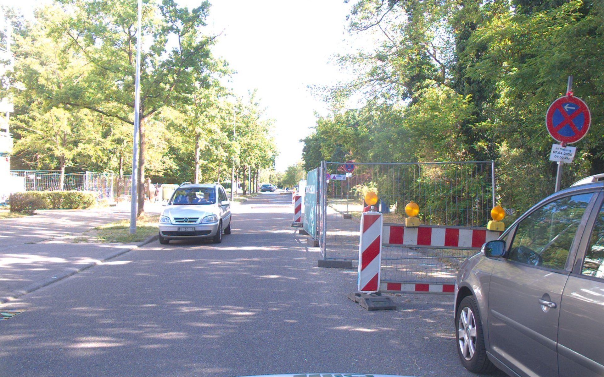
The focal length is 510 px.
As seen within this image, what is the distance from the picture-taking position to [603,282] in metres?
2.72

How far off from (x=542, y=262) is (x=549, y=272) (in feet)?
1.55

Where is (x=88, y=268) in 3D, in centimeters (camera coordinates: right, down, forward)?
(-421, 152, 979)

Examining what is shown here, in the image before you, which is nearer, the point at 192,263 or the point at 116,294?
the point at 116,294

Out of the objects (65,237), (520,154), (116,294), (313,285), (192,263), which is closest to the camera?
(116,294)

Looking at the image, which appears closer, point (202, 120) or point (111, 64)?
point (111, 64)

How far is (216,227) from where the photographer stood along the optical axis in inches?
553

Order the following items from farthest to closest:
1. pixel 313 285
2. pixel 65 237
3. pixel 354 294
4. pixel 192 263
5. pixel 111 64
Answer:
pixel 111 64
pixel 65 237
pixel 192 263
pixel 313 285
pixel 354 294

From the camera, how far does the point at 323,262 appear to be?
9.95 metres

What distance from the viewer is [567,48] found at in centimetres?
755

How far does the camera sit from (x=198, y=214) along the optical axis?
14053 mm

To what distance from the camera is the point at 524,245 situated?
3.77 m

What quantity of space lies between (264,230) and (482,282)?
47.0ft

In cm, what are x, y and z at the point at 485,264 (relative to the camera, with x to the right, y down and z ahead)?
(151, 64, 429)

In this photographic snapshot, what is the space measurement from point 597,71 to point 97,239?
12.5 m

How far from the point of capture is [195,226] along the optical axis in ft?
45.4

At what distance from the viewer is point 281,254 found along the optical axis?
1161 cm

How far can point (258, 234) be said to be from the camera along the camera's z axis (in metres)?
16.4

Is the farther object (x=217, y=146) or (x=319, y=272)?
(x=217, y=146)

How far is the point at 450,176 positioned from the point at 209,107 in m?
19.5

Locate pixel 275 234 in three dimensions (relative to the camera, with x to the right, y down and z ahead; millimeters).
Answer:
(-1021, 1511, 16399)

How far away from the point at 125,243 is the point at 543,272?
1204cm

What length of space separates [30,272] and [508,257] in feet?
27.2
